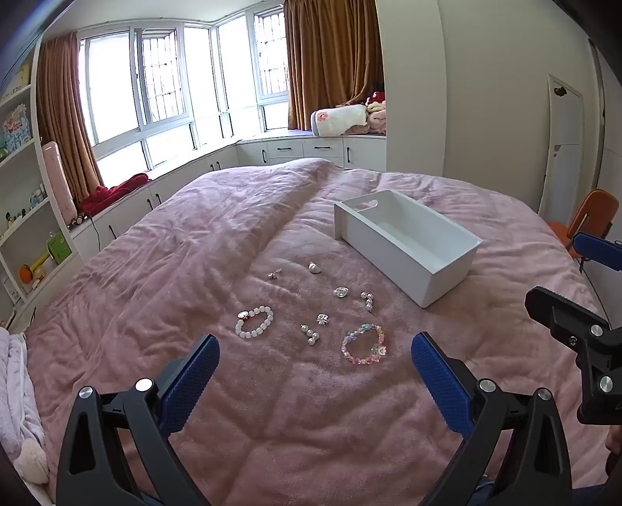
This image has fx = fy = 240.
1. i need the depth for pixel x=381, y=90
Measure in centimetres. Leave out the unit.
160.5
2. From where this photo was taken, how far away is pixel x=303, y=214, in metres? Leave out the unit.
0.672
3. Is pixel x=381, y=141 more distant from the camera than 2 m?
nope
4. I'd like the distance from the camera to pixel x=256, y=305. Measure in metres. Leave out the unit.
0.433
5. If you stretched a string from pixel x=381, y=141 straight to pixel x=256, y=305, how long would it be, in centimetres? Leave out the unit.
165.9
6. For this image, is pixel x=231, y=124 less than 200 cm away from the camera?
nope
